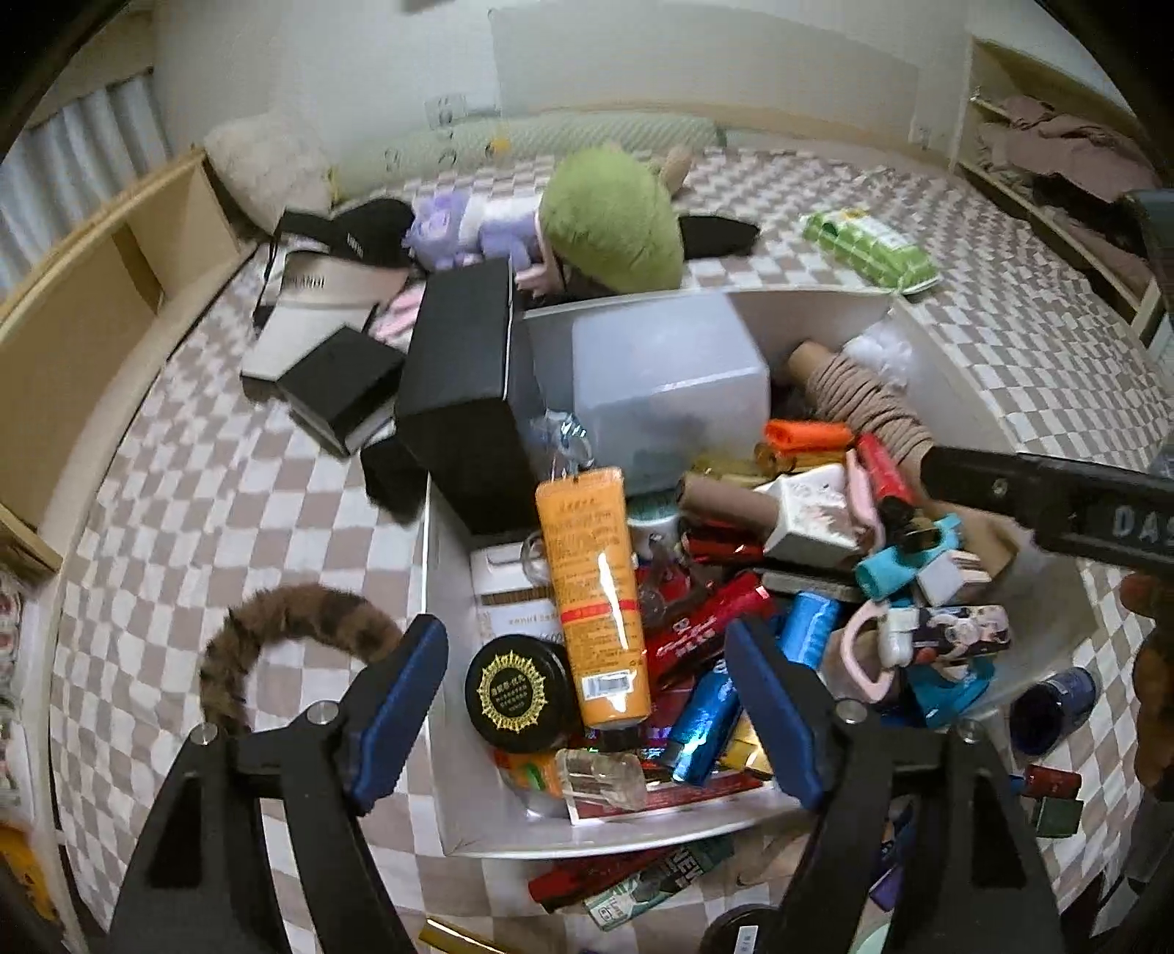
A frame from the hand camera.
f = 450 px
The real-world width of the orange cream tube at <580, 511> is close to 3 cm.
